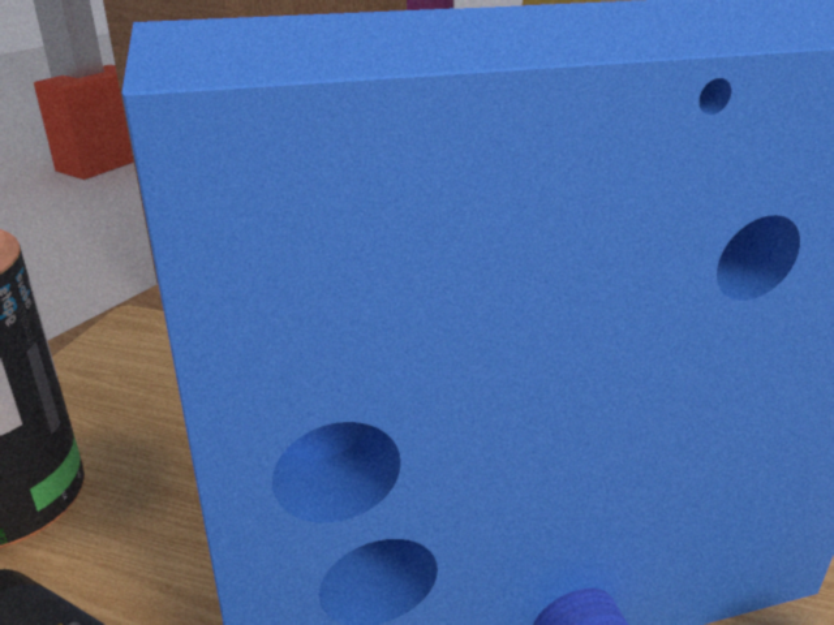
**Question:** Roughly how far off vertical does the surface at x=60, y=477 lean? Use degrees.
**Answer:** 0 degrees

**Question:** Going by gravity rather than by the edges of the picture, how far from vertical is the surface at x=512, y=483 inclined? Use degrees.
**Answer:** 0 degrees

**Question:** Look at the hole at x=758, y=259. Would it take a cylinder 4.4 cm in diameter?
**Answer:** no

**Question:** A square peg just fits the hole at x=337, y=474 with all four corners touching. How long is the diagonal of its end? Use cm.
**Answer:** 3.4 cm

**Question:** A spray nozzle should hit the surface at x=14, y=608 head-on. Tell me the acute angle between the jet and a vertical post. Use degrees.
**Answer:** 20 degrees

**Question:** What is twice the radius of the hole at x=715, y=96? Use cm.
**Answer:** 0.8 cm

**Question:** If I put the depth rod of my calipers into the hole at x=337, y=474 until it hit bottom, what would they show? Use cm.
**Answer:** 2.6 cm

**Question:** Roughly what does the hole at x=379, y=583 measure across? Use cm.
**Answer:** 3.6 cm

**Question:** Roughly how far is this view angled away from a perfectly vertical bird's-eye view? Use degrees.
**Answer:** 59 degrees

